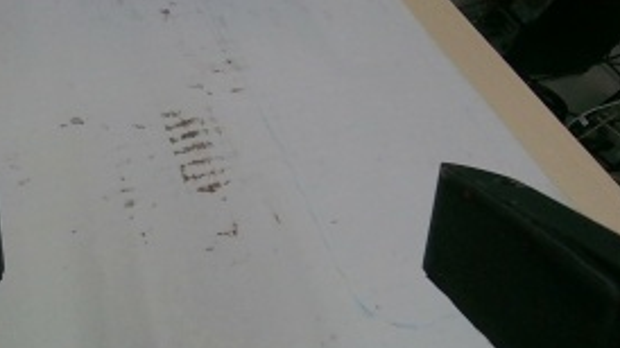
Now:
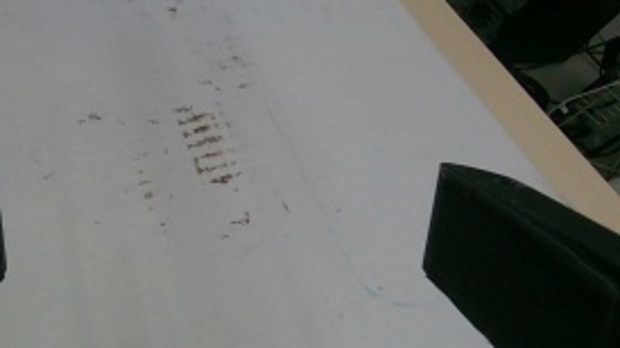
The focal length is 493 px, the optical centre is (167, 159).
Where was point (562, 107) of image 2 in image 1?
[581, 119]
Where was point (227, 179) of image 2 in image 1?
[215, 188]
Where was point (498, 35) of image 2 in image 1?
[514, 45]
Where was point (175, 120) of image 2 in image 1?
[162, 125]
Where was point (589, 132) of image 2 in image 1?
[611, 145]
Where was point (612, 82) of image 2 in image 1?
out of view
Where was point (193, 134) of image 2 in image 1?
[180, 140]
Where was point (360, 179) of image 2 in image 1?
[359, 189]
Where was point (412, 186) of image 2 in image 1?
[415, 197]
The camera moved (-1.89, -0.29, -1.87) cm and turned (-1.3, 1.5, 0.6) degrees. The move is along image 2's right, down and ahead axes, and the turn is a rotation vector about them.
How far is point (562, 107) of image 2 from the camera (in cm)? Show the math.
Same point in image 1: (581, 119)
Lens distortion: small
Without the rotation = (581, 119) rotated by (1.3, -1.5, -0.6) degrees = (560, 104)
Parallax in y = 104 - 107 = -3 px, too small to triangulate
Depth by eye: about 127.9 cm
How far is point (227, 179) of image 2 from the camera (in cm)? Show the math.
Same point in image 1: (215, 188)
Lens distortion: small
Without the rotation = (215, 188) rotated by (1.3, -1.5, -0.6) degrees = (202, 176)
Parallax in x = 202 - 227 = -25 px
Pixels from centre = 202 - 167 = 35 px
Depth = (focal length * move right - pixels from centre * move ahead) / parallax = (493 * (-1.89) - 35 * (-1.87)) / (-25) = (-931.77 - (-65.45)) / (-25) = -866.32 / (-25) = 34.7 cm
